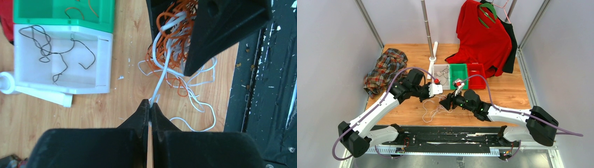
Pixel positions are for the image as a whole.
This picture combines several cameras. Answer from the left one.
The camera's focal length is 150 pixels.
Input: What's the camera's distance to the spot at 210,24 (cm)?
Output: 9.4 cm
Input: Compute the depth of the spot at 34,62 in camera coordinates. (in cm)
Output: 32.0 cm
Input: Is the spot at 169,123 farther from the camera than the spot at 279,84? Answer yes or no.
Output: no
